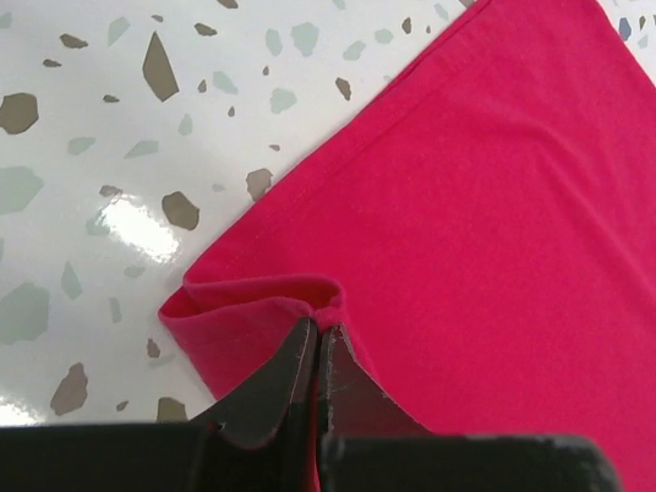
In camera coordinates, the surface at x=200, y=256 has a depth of 9 inches.
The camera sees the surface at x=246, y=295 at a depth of 8 inches.
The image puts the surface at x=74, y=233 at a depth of 8 inches.
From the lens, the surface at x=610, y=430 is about 11 inches away.
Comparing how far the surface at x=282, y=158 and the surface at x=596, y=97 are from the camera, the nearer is the surface at x=282, y=158.
